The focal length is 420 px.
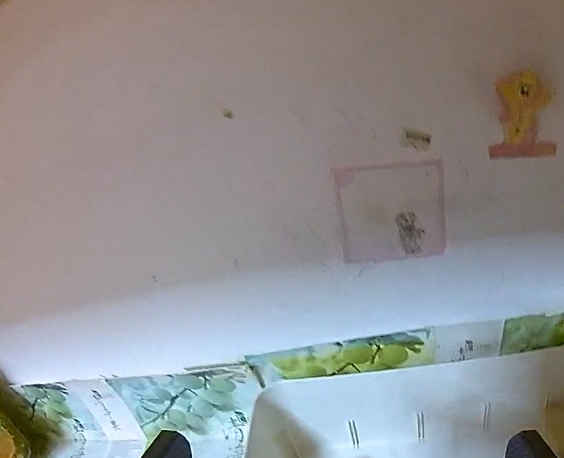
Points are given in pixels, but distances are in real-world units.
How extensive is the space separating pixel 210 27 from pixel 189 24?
0.047ft

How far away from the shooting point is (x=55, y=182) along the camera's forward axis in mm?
287

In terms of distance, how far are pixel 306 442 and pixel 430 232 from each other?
8.27 inches

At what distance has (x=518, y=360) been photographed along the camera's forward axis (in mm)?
271

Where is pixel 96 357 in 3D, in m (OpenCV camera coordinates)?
(-0.179, 0.111, 0.355)

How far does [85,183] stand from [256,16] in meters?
0.164

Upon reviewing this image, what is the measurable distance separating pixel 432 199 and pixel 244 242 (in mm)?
131

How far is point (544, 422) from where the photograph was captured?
0.270 m

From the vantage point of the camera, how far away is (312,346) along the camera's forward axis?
32.2 centimetres

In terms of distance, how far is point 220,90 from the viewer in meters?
0.252

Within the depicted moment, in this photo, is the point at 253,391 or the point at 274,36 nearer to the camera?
the point at 274,36

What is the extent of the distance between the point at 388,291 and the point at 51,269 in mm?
278

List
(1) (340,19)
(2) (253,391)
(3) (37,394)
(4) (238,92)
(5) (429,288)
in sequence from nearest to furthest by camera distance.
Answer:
1. (1) (340,19)
2. (4) (238,92)
3. (5) (429,288)
4. (2) (253,391)
5. (3) (37,394)

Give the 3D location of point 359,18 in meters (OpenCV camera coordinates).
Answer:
(0.040, -0.127, 0.224)

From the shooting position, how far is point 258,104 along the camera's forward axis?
25.3 centimetres

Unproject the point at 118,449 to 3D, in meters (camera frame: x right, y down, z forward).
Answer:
(-0.193, 0.232, 0.394)

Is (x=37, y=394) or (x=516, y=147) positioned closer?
(x=516, y=147)

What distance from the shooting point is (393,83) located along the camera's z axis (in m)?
0.237

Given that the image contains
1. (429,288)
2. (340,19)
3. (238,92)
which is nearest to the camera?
(340,19)

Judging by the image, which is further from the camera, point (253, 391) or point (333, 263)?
point (253, 391)

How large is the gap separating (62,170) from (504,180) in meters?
0.313

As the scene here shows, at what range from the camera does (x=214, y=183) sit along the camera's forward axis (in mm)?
277

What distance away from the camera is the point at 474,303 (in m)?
0.290
